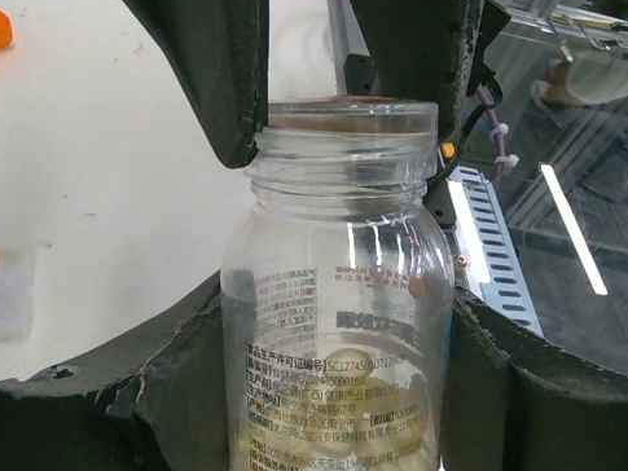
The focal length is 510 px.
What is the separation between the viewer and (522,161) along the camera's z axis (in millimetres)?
452

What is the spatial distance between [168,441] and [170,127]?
320mm

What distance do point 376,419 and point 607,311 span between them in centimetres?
33.7

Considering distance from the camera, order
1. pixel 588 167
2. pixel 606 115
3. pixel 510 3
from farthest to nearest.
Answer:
pixel 510 3, pixel 606 115, pixel 588 167

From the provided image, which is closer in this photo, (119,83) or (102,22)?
(119,83)

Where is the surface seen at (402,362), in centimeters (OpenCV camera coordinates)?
(1.7, 2.5, 9.8)

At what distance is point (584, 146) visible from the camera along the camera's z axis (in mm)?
490

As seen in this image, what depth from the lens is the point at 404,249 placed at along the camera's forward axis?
3.79 inches

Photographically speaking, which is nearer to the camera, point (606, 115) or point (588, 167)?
point (588, 167)

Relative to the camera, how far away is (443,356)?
0.106 m

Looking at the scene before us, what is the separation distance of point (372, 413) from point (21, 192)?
29.0cm

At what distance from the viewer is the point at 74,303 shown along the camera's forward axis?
27.7cm

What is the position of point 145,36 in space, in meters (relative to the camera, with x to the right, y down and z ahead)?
(-0.142, -0.168, 0.427)

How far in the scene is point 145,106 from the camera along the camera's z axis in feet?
1.241

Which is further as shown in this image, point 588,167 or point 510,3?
point 510,3

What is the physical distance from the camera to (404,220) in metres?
0.098

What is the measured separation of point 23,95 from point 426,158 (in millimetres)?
355

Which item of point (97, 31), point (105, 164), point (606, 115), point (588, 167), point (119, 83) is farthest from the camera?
point (606, 115)

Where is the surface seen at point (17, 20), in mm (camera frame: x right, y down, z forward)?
(-235, -171, 403)

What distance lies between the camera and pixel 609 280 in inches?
15.12

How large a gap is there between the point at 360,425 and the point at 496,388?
1.17 inches

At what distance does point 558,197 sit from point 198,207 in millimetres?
305

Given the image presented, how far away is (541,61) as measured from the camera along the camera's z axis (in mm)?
577
